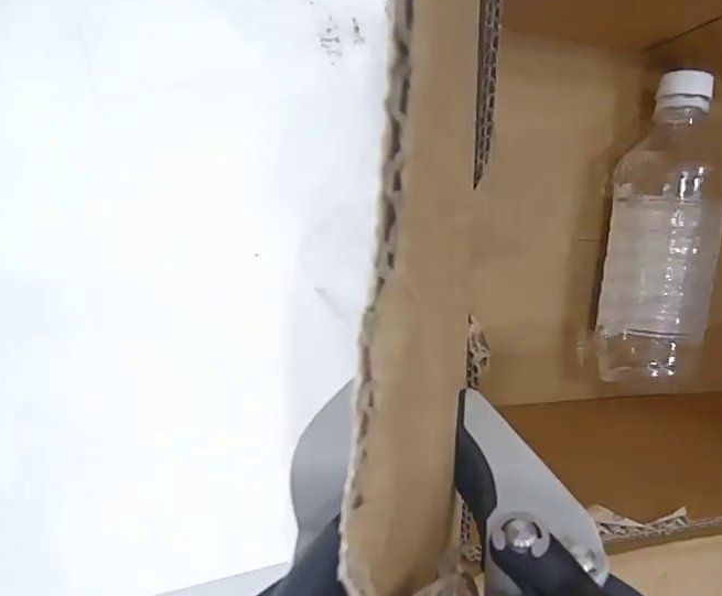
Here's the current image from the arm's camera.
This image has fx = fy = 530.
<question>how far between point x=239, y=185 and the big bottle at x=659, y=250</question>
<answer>9.1 inches</answer>
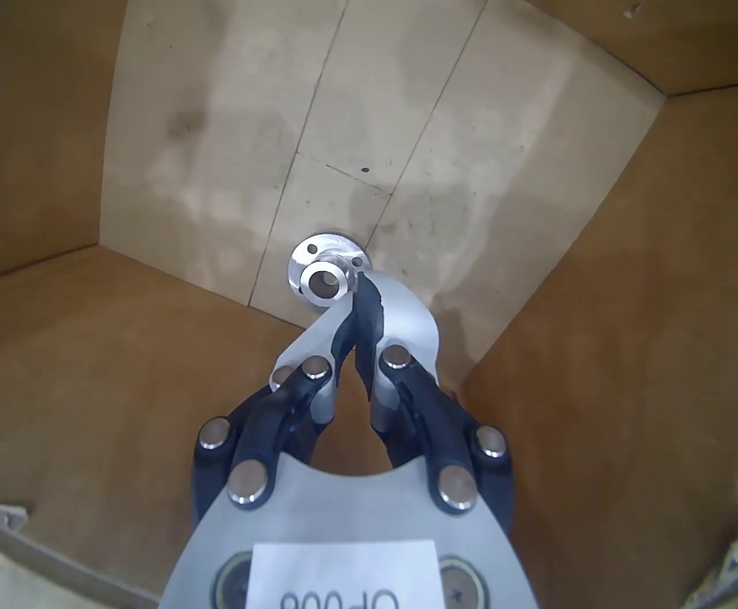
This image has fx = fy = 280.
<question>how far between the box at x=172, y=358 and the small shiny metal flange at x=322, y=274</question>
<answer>3.8 inches</answer>
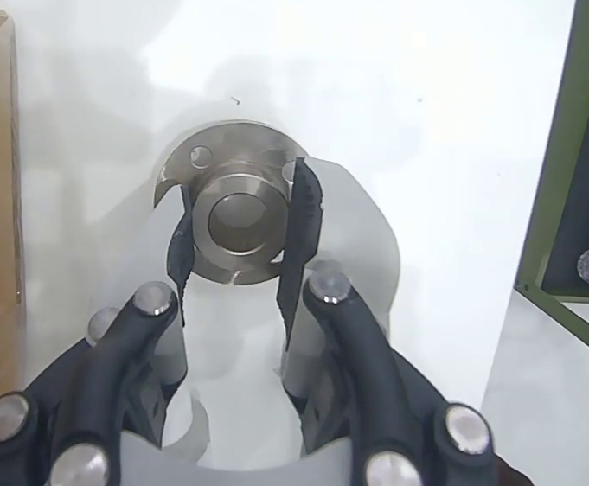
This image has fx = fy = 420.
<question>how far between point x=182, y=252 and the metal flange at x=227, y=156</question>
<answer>1.5 inches</answer>
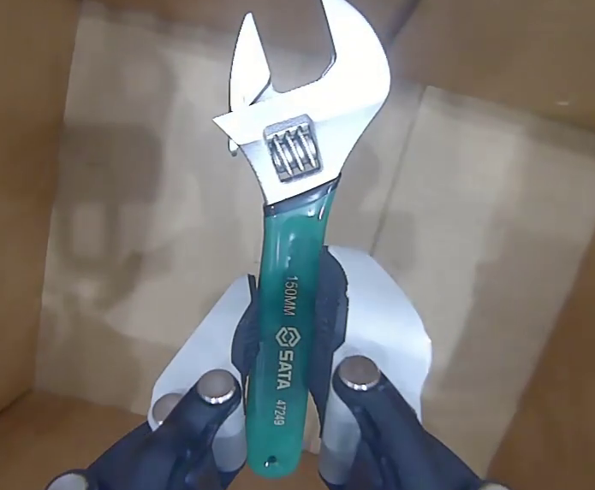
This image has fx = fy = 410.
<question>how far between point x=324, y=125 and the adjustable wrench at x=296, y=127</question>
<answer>0.3 inches</answer>
